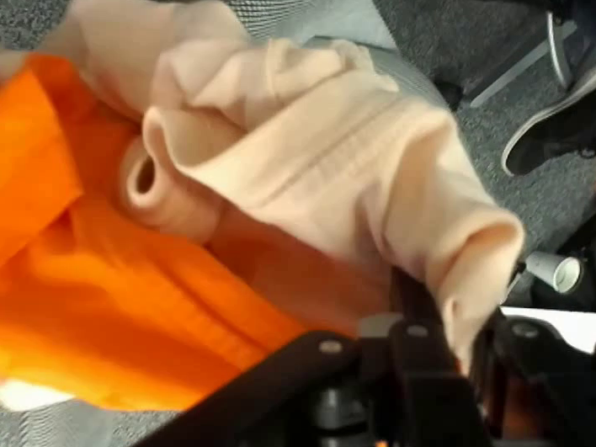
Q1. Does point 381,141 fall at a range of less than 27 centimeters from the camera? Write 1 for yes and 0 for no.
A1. 1

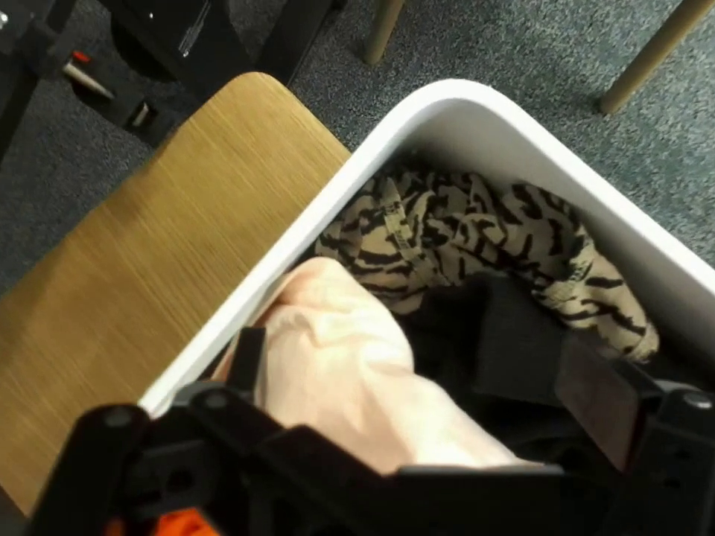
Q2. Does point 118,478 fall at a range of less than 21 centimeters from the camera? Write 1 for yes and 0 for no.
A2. 1

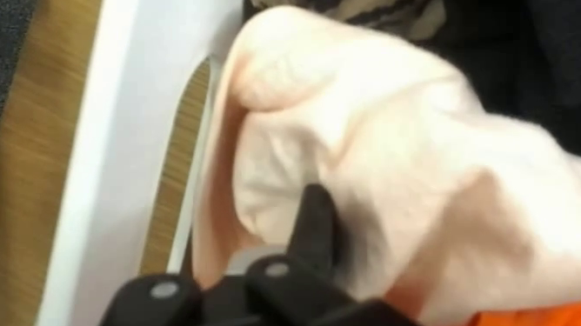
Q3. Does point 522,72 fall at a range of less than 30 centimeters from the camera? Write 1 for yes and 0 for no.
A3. 1

